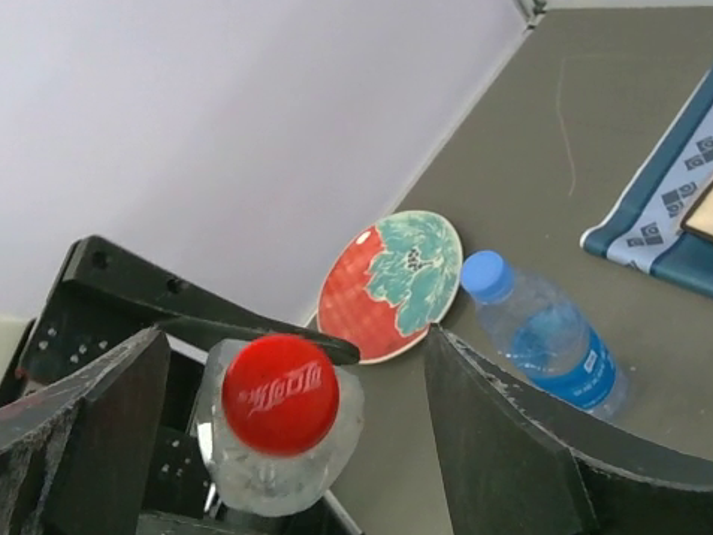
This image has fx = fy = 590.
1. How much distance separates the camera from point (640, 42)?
28.9 inches
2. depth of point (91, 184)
27.1 inches
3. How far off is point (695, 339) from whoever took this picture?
20.2 inches
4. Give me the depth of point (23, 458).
2.7 inches
